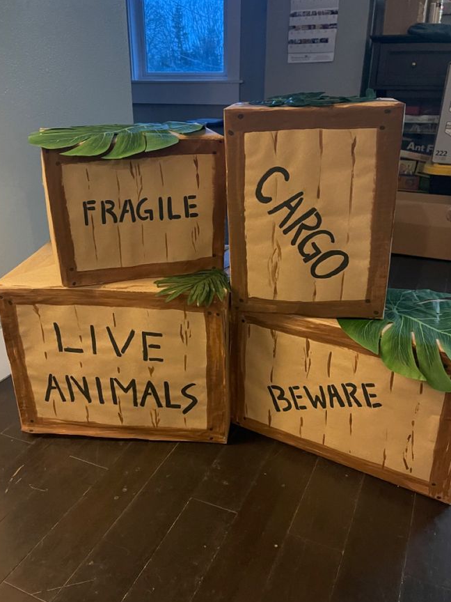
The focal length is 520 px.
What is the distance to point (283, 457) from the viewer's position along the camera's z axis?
4.45 ft

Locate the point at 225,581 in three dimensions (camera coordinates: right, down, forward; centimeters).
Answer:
(0, 55, 103)

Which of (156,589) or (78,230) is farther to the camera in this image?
(78,230)

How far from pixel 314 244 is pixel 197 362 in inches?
16.6

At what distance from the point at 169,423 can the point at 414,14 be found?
248cm

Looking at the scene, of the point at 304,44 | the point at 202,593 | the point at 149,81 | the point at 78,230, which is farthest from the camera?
the point at 149,81

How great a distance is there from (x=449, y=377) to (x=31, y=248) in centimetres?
133

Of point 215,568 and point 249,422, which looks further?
point 249,422

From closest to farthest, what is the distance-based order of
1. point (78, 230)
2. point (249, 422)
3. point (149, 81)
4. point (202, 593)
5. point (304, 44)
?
1. point (202, 593)
2. point (78, 230)
3. point (249, 422)
4. point (304, 44)
5. point (149, 81)

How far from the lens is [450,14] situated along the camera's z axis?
9.43 feet

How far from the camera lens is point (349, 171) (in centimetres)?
110

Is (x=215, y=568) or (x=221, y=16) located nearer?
(x=215, y=568)

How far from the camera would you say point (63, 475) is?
130 cm

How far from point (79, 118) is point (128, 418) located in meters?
1.08

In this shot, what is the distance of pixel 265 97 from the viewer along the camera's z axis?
337cm

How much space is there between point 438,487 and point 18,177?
1.47 meters

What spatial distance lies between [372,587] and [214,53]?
11.1 ft

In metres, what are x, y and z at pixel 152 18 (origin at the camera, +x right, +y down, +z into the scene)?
(-0.52, -2.00, 3.63)

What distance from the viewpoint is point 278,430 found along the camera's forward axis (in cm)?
139

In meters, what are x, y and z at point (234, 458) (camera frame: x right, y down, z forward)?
(0.02, 0.41, 1.35)

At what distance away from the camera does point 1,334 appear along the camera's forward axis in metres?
1.67

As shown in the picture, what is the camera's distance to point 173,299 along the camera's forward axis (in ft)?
4.11

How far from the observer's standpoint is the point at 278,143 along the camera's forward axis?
1097mm
